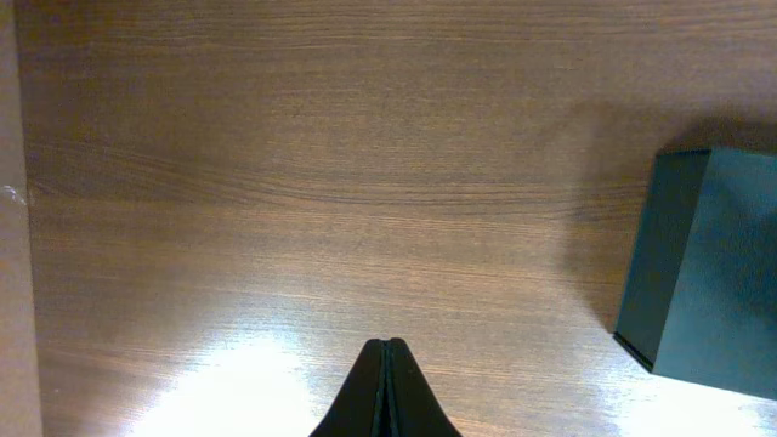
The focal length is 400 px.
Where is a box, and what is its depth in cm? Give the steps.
Location: (697, 319)
Endpoints: (695, 151), (695, 381)
Span in pixels = 381 - 151 = 230 px
True span ~ 17.9 cm
Distance from the camera = focal length * true span / span in pixels = 400 * 17.9 / 230 = 31.1 cm
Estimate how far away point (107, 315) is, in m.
0.488
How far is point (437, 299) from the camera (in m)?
0.415
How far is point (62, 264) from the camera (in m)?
0.493
